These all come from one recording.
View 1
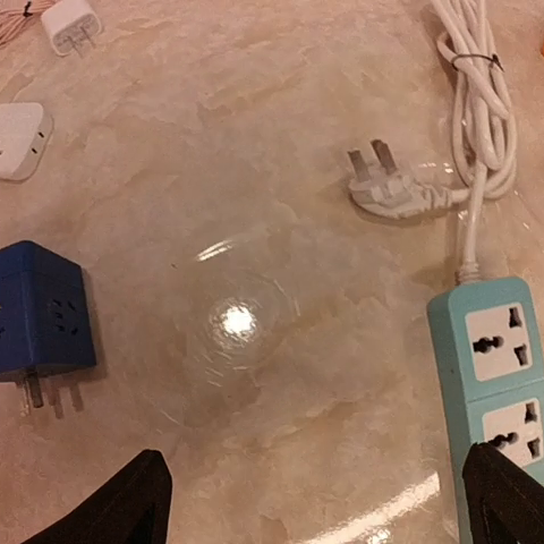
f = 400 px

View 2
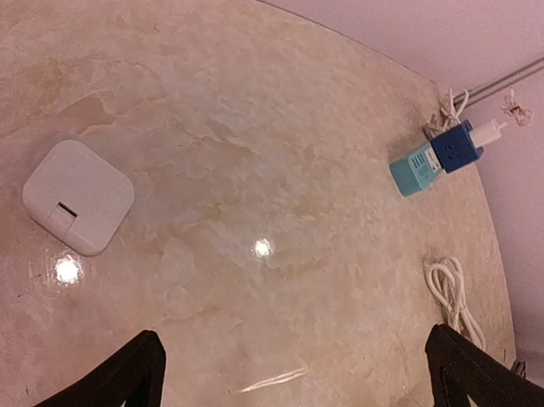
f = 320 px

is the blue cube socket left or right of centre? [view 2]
right
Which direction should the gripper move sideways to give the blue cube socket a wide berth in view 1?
right
